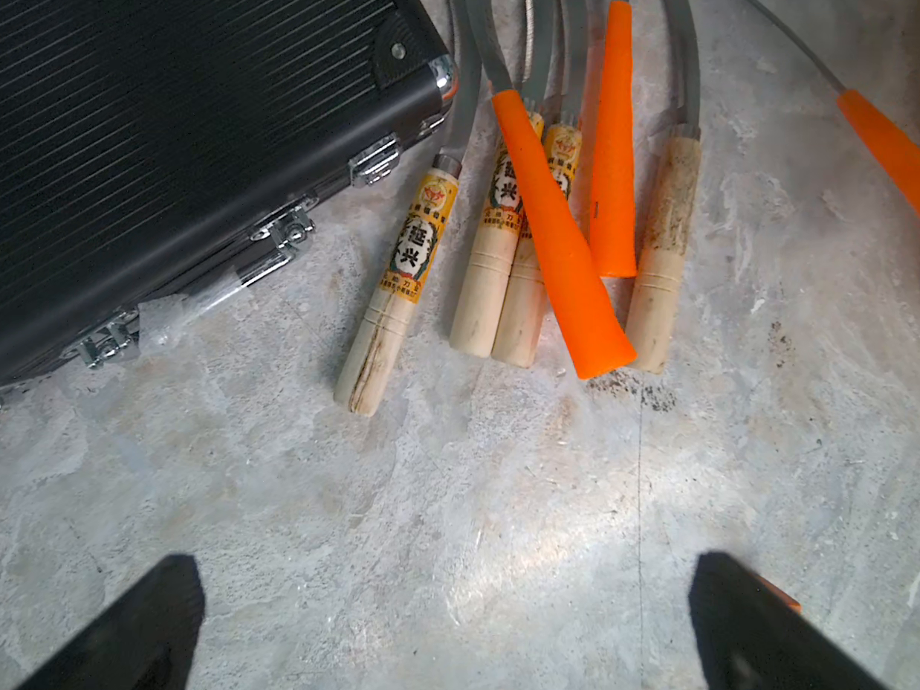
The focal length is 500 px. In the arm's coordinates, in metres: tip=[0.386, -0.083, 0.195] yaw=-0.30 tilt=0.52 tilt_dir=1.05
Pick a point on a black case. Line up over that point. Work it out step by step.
Black case: at (84, 47)
Where the gripper would land: (404, 395)
Offset right in the picture ≈ -0.133 m
Offset up in the picture ≈ 0.146 m
Picture right, in the arm's axes = (cos(yaw), sin(yaw)) = (cos(-0.30), sin(-0.30)) = (0.955, -0.296)
Picture up, in the arm's axes = (-sin(yaw), cos(yaw)) = (0.296, 0.955)
Move = offset right × picture right + offset up × picture up = -0.133 × (0.955, -0.296) + 0.146 × (0.296, 0.955) = (-0.084, 0.179) m
New position = tip + move = (0.386, -0.083) + (-0.084, 0.179) = (0.302, 0.096) m
Length of the move = √((-0.084)² + 0.179²) = 0.198 m
Already lined up (within 0.02 m)? 0.198 ≥ 0.02, so no
